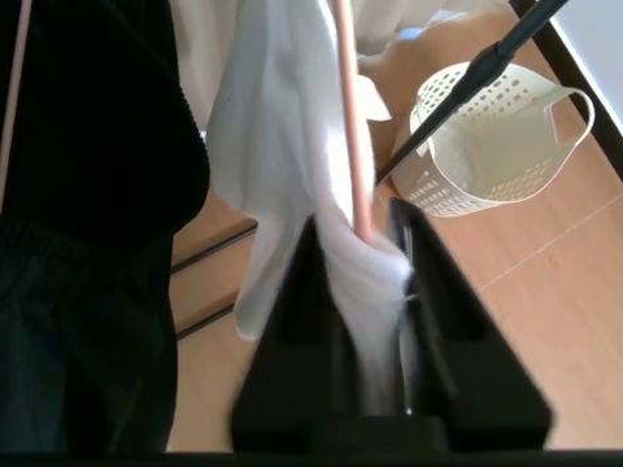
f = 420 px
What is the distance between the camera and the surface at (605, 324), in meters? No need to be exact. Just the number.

1.29

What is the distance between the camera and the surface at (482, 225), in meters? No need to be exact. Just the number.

1.31

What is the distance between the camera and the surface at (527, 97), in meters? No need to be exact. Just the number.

1.11

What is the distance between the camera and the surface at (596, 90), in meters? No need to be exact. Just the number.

1.32

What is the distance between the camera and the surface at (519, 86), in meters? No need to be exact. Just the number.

1.10

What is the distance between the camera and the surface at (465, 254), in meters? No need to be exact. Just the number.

1.29

